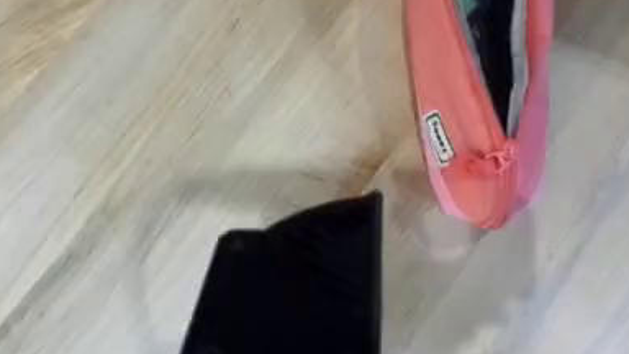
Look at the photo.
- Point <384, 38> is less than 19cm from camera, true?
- no
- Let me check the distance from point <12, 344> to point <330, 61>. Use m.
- 0.286m
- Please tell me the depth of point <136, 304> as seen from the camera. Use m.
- 0.423m
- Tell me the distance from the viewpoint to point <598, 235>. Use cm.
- 42.2cm
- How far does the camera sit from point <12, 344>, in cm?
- 42.2cm
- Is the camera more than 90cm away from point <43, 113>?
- no
